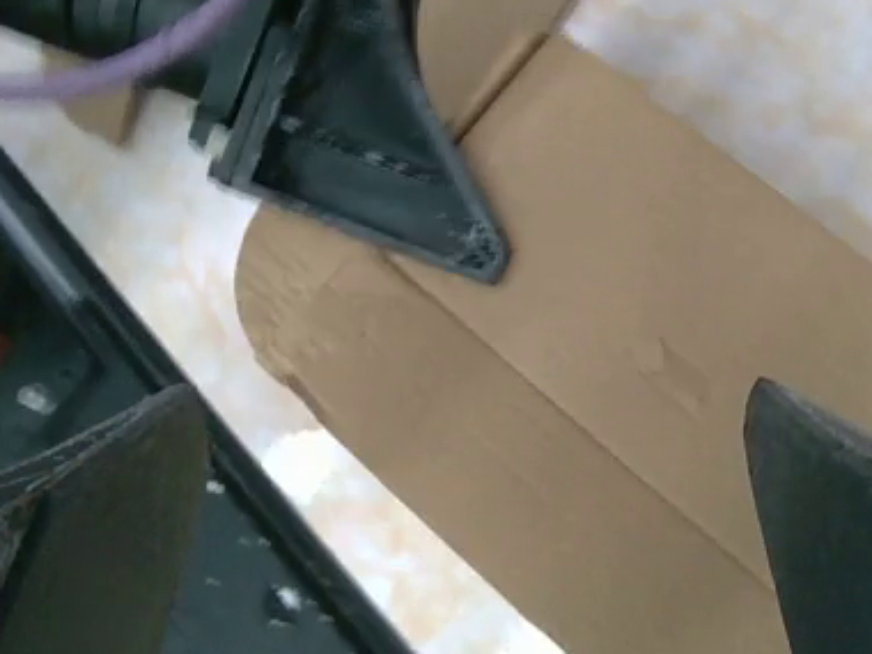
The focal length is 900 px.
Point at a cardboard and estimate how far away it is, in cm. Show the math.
Location: (554, 411)
Endpoints: (487, 576), (779, 196)
Size in the image = sqrt((779 - 487)^2 + (576 - 196)^2) = 479 px
Actual size ≈ 13.7 cm
Distance from the camera = focal length * actual size / size in the image = 900 * 13.7 / 479 = 25.7 cm
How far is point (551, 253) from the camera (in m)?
0.267
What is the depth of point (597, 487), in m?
0.254
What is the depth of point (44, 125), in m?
0.537
